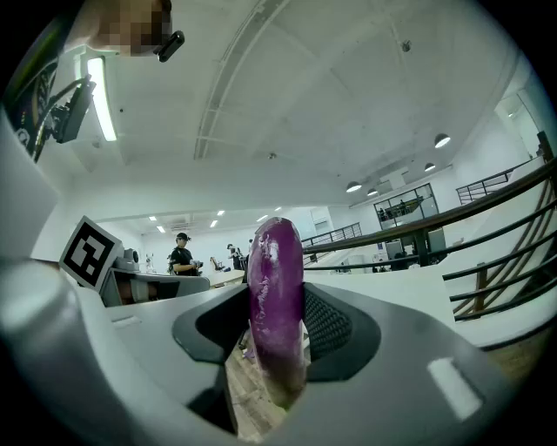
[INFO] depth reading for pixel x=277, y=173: 381 cm
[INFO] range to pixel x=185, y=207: 236 cm
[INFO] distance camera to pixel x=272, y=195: 376 cm
